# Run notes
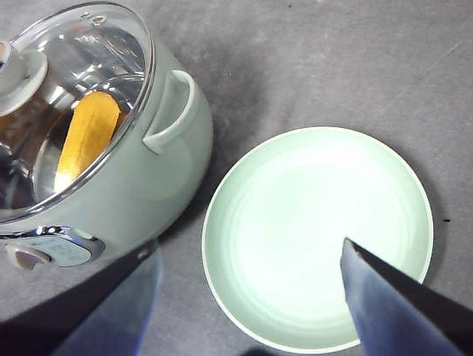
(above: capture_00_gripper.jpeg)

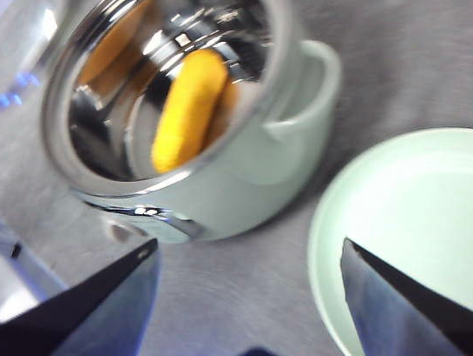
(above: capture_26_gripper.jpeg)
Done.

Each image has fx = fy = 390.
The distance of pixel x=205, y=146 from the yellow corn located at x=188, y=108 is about 4.0 centimetres.
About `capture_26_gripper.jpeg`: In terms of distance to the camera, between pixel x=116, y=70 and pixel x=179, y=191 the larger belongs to pixel x=116, y=70.
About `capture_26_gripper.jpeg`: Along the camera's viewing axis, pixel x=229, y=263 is 36.8 centimetres out.
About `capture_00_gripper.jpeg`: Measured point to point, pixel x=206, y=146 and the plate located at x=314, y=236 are 13.6 centimetres apart.
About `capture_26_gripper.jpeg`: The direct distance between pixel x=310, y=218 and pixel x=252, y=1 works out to 18.8 centimetres.
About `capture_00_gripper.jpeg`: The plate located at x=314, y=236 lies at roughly 34.8 centimetres from the camera.
